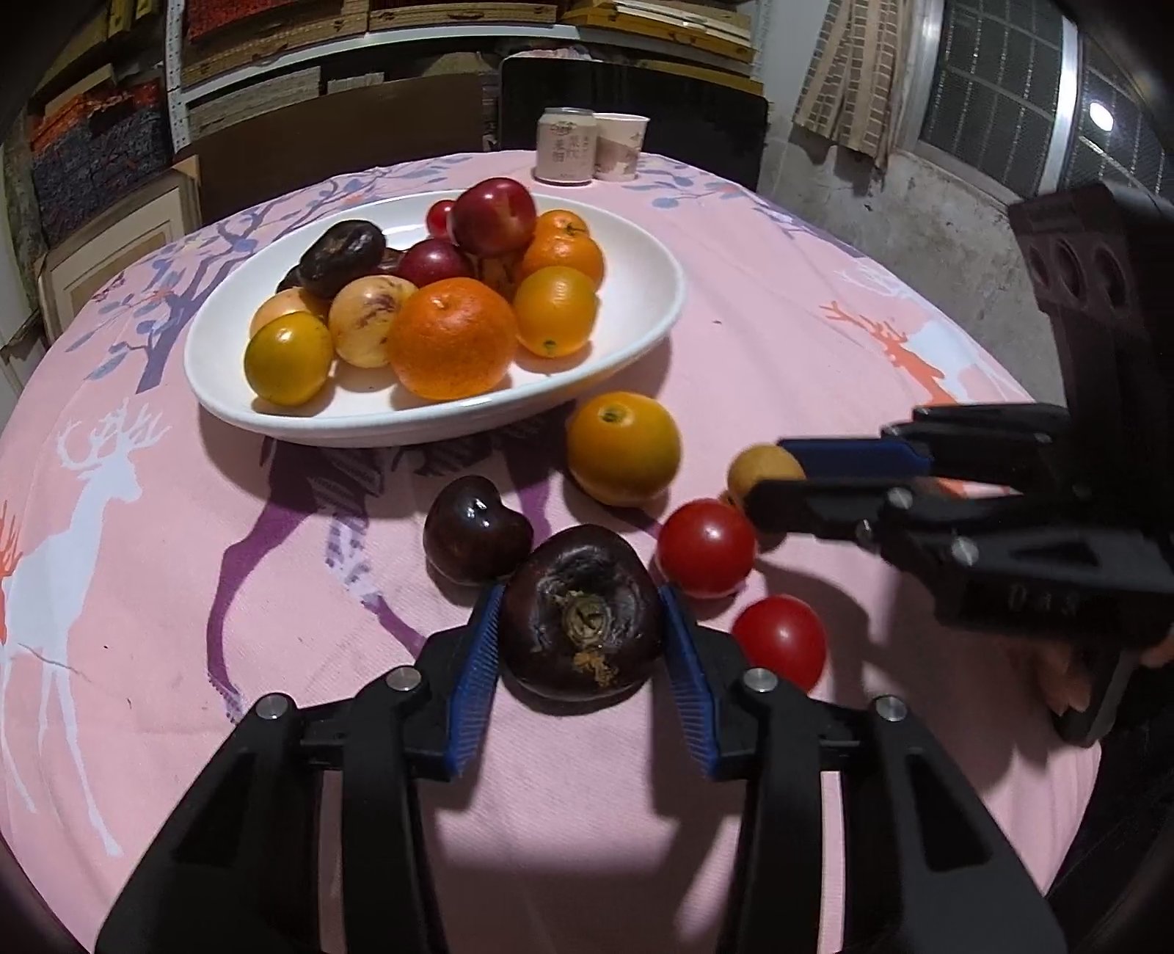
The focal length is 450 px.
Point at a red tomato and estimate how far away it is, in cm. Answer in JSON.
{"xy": [706, 548], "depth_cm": 12.0}
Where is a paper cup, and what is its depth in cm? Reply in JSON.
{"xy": [621, 130], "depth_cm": 39.3}
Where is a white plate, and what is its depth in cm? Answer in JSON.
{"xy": [323, 422], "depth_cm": 11.6}
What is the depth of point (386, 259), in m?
0.20
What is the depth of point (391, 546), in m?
0.14
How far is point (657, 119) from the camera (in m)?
1.09
